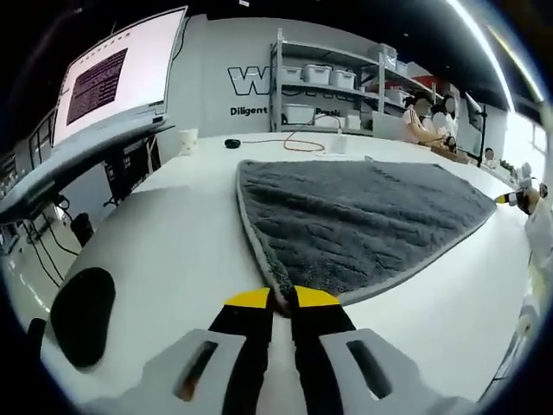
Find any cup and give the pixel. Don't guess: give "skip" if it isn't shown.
(x=187, y=139)
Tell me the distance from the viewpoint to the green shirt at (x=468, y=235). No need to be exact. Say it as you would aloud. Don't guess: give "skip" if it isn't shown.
skip
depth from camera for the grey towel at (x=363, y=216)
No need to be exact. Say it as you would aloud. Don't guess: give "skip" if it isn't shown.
Nineteen centimetres
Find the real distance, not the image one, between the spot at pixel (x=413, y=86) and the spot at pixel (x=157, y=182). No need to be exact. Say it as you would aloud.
Three hundred eighty-five centimetres
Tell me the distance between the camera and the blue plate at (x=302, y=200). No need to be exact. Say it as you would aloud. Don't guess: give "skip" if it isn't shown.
skip
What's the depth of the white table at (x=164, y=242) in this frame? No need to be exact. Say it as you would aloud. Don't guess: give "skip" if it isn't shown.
Sixteen centimetres
